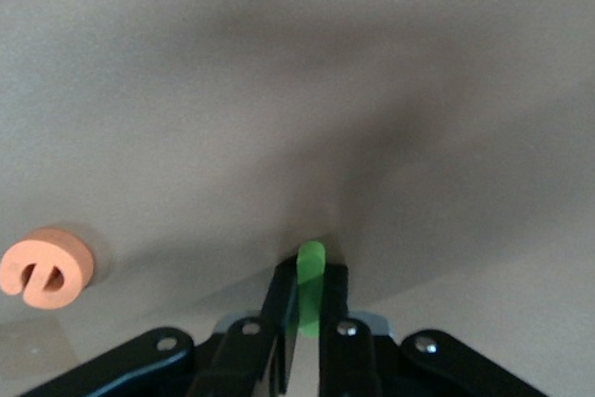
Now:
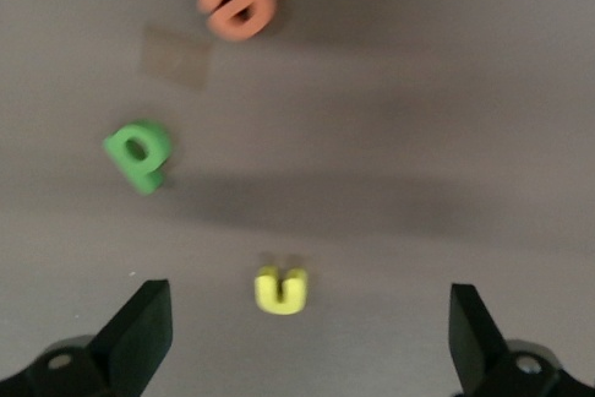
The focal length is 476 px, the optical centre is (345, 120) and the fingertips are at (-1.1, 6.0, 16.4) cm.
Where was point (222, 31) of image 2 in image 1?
[47, 301]
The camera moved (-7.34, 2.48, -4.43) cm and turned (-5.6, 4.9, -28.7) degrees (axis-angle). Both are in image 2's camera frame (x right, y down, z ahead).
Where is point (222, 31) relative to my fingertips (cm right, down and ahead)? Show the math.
Same point in image 1: (47, 301)
Lens distortion: small
With the camera's turn undone = (47, 301) rotated by (5.6, -4.9, 28.7) degrees = (-49, 80)
Disparity in x = -49 - 222 = -271 px
Pixels from centre = -49 - 345 = -394 px
Depth = (focal length × move right - pixels from centre × move ahead) / disparity = (476 × (-7.34) - (-394) × (-4.43)) / (-271) = (-3493.84 - 1745.42) / (-271) = -5239.26 / (-271) = 19.3 cm
Right of the camera = (x - centre x) × depth / focal length = (222 - 345) × 19.3 / 476 = -5.0 cm
Down from the camera = (y - centre y) × depth / focal length = (31 - 120) × 19.3 / 476 = -3.6 cm
Offset = (right, down, depth) - fingertips = (-5.0, -3.6, 19.3) - (-1.1, 6.0, 16.4) = (-3.9, -9.6, 2.9) cm
If I closed now, would that point be between the fingertips? no
